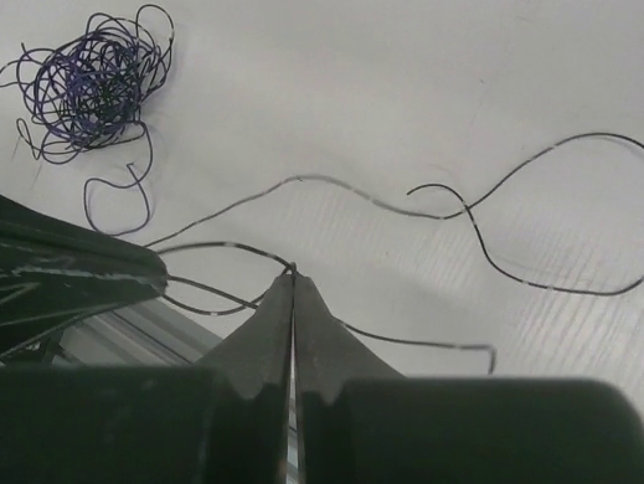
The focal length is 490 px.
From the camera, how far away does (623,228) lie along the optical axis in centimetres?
27.4

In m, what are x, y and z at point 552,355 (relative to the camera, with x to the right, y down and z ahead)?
(0.130, 0.064, 0.280)

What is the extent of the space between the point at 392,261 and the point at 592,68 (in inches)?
6.36

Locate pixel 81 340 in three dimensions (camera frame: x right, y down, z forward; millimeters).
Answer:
(-202, 83, 395)

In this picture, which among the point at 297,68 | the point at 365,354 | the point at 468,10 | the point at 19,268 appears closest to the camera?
the point at 365,354

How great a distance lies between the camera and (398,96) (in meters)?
0.322

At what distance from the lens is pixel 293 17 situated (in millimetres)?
353

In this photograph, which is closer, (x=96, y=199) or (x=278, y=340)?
(x=278, y=340)

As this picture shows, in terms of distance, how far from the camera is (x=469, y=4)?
1.026 ft

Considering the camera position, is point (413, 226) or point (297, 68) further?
point (297, 68)

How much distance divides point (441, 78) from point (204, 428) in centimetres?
31.7

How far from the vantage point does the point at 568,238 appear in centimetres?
28.2

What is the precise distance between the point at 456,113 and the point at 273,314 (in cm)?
24.2

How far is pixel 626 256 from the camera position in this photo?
0.273m

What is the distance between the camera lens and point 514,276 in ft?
0.951

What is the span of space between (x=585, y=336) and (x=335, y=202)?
0.548 feet

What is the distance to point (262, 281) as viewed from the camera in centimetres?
34.3

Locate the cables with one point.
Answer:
[89, 81]
